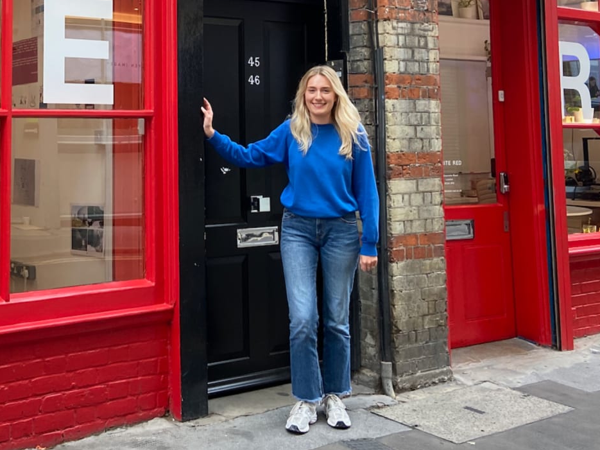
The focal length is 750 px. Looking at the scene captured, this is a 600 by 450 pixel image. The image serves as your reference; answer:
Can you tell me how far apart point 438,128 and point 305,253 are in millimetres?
1528

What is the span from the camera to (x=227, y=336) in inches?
190

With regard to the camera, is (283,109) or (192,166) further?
(283,109)

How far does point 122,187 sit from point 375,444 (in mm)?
2080

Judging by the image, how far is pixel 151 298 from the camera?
434 centimetres

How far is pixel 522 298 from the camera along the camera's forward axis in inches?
245

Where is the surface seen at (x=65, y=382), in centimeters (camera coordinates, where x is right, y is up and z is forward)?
(-126, -85, 400)

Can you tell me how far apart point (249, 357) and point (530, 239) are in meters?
2.58

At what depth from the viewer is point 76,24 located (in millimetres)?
4201

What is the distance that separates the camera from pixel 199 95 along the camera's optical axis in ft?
14.4

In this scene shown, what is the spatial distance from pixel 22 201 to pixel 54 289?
51cm

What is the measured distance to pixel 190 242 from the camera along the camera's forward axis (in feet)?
14.2

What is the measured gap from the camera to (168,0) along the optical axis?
4.30m

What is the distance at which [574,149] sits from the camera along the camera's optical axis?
253 inches

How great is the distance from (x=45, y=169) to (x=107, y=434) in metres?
1.52

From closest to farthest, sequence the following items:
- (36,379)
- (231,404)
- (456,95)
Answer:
(36,379) < (231,404) < (456,95)

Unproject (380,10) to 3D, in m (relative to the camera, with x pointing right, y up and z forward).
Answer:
(0.53, 1.42, 5.00)

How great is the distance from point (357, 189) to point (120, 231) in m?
1.43

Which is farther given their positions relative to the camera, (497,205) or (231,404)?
(497,205)

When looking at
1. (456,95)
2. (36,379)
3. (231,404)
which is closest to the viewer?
(36,379)

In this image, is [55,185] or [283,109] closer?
[55,185]

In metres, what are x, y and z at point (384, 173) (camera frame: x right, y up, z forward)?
(0.56, 0.34, 4.95)

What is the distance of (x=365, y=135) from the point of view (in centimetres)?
440
